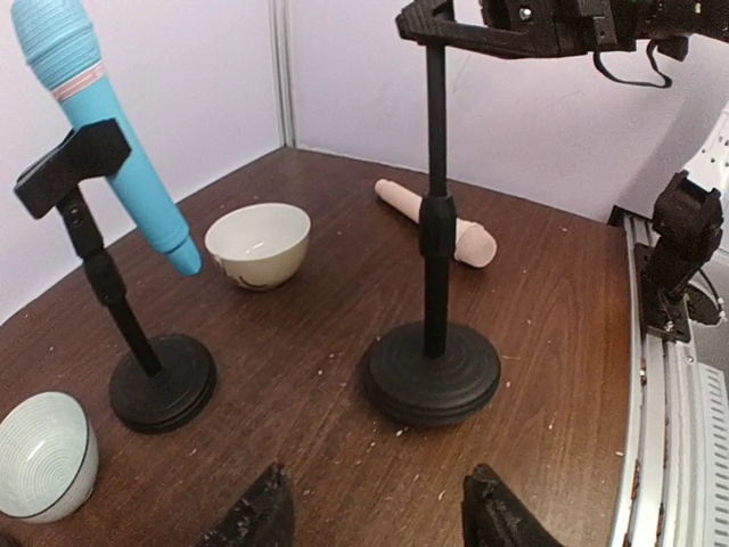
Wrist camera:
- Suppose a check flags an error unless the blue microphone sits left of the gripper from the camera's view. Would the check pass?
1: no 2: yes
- 2
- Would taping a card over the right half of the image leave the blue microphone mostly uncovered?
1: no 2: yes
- 2
